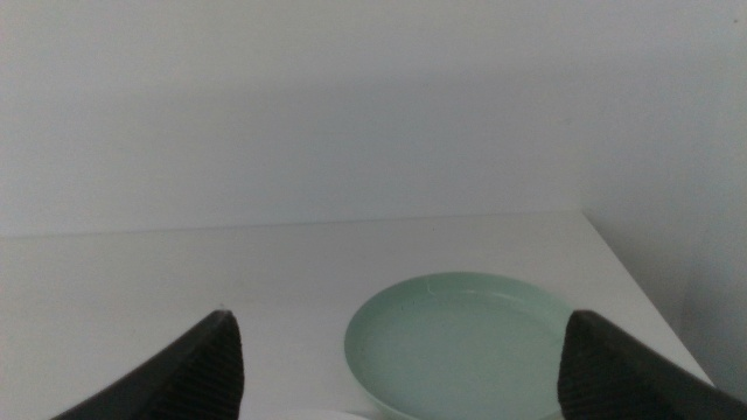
Input: Tool tip moves 10 centimetres along its heading. Still short of the mint-green bowl at pixel (460,345) afterwards? (yes/no)
Output: Yes
Input: My fingers vs the mint-green bowl at pixel (460,345): how far apart, left to right? A rough figure will do.
Output: From here, 6 centimetres right.
